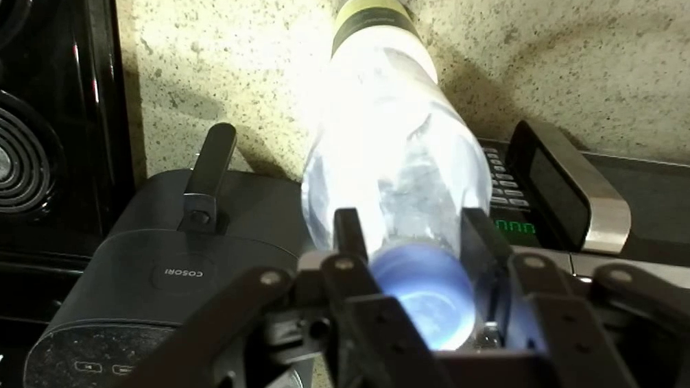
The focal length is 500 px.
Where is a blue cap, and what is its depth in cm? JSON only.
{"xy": [418, 273], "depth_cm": 15.0}
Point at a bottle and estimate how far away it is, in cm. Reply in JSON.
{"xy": [396, 162], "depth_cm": 17.9}
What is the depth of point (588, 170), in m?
0.441
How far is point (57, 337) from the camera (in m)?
0.413
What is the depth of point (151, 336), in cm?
41.1
